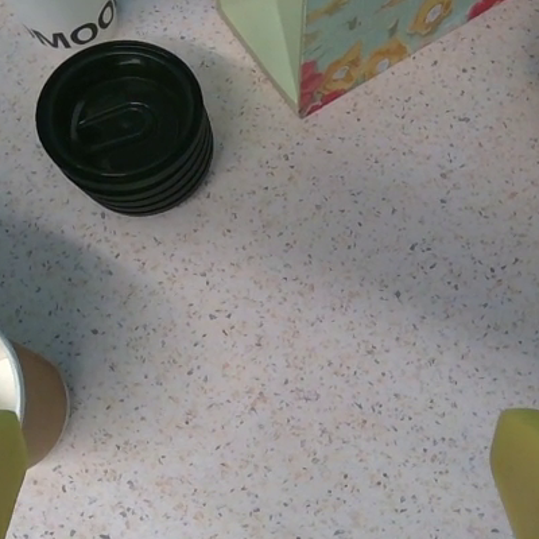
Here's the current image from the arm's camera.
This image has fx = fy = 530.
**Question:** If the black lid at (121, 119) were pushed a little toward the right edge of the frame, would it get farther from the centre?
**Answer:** No.

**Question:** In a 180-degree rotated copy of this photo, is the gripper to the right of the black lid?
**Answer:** No.

